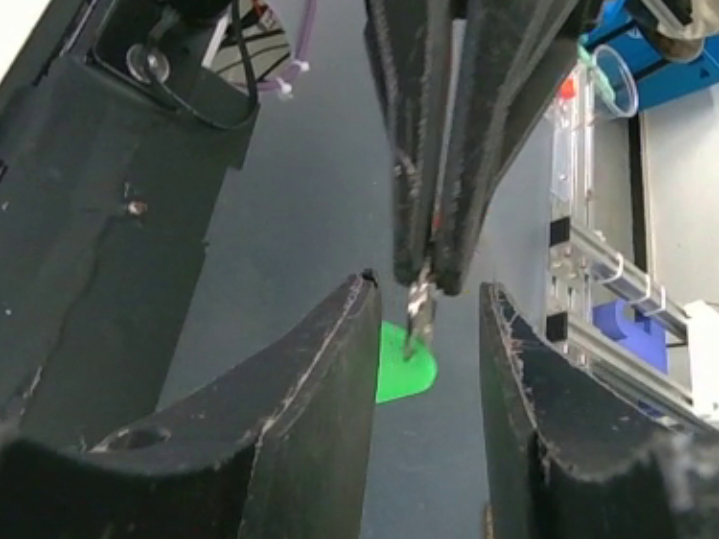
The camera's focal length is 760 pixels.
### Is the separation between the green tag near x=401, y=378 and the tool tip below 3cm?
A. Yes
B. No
A. Yes

